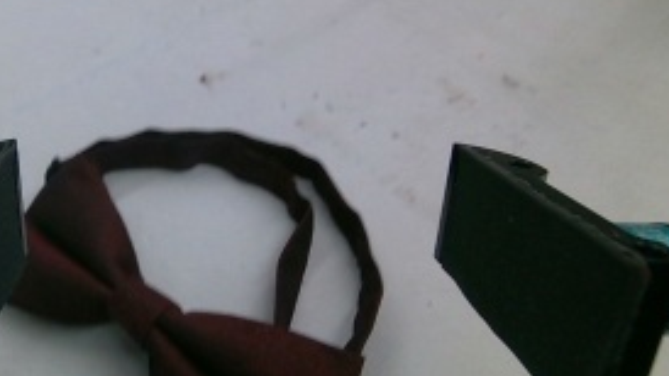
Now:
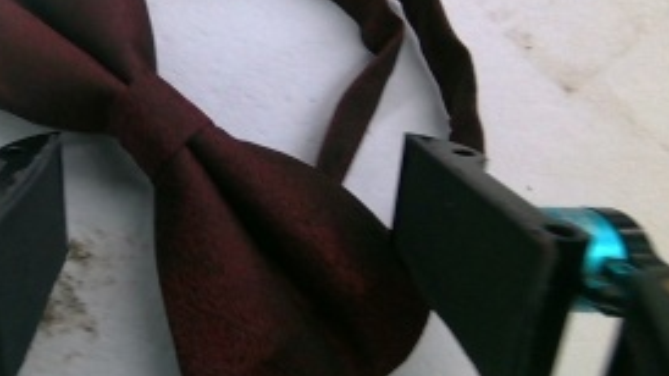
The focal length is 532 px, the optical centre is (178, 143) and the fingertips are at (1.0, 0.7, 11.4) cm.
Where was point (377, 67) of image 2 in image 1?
[299, 234]
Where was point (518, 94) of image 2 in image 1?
[410, 234]
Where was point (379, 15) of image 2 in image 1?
[295, 198]
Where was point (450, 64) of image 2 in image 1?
[349, 225]
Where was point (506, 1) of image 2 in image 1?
[390, 168]
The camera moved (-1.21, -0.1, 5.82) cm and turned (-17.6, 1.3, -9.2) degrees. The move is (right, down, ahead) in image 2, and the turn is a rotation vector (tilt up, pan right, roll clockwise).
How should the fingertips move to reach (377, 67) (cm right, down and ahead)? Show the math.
In image 1: (299, 234)
Lens distortion: small
With the camera's turn undone = (299, 234) rotated by (17.6, -1.3, 9.2) degrees = (282, 87)
Parallax in x = 282 - 377 = -95 px
Pixels from centre = 282 - 178 = 104 px
Depth = (focal length * move right - pixels from centre * move ahead) / parallax = (532 * (-1.21) - 104 * 5.82) / (-95) = (-643.72 - 605.28) / (-95) = -1249 / (-95) = 13.1 cm
Right of the camera = (x - centre x) * depth / focal length = (377 - 178) * 13.1 / 532 = 4.9 cm
Down from the camera = (y - centre y) * depth / focal length = (67 - 143) * 13.1 / 532 = -1.9 cm
Offset = (right, down, depth) - fingertips = (4.9, -1.9, 13.1) - (1.0, 0.7, 11.4) = (3.9, -2.6, 1.7) cm
Between the fingers? no
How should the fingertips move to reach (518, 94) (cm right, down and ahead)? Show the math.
In image 1: (410, 234)
Lens distortion: small
With the camera's turn undone = (410, 234) rotated by (17.6, -1.3, 9.2) degrees = (388, 104)
Parallax in x = 388 - 518 = -130 px
Pixels from centre = 388 - 178 = 210 px
Depth = (focal length * move right - pixels from centre * move ahead) / parallax = (532 * (-1.21) - 210 * 5.82) / (-130) = (-643.72 - 1222.2) / (-130) = -1865.92 / (-130) = 14.4 cm
Right of the camera = (x - centre x) * depth / focal length = (518 - 178) * 14.4 / 532 = 9.2 cm
Down from the camera = (y - centre y) * depth / focal length = (94 - 143) * 14.4 / 532 = -1.3 cm
Offset = (right, down, depth) - fingertips = (9.2, -1.3, 14.4) - (1.0, 0.7, 11.4) = (8.2, -2.0, 3.0) cm
Between the fingers? no
